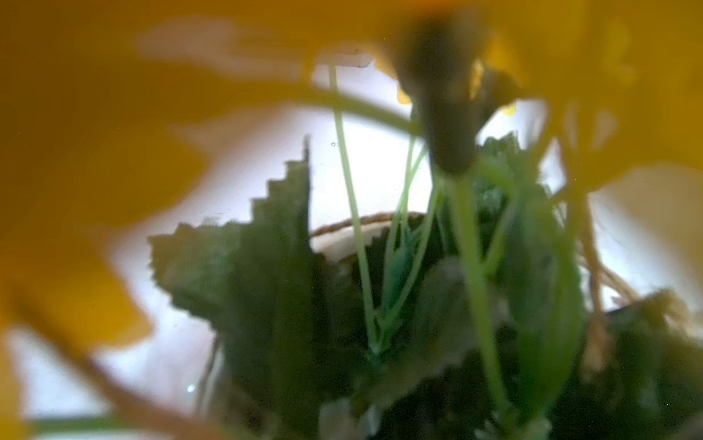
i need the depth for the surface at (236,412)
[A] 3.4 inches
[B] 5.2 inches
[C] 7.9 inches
A
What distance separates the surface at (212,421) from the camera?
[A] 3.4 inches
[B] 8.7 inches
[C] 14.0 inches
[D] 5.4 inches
A
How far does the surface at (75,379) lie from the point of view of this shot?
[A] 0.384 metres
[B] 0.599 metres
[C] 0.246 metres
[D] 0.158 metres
D
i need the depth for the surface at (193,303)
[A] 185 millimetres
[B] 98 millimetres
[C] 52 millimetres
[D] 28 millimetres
B
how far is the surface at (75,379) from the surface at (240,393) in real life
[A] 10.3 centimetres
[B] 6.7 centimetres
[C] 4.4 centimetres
A
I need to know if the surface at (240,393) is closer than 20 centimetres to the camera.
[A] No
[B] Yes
B
